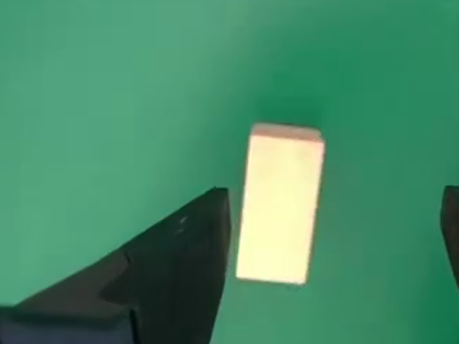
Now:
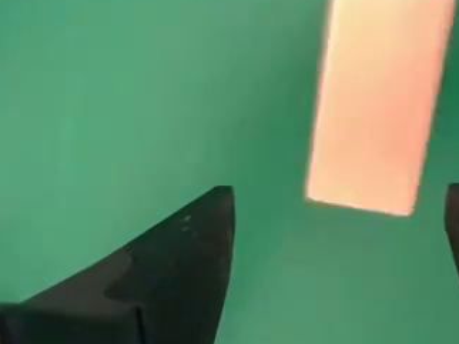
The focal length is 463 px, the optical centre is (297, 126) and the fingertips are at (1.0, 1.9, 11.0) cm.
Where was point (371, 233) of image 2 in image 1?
[278, 302]
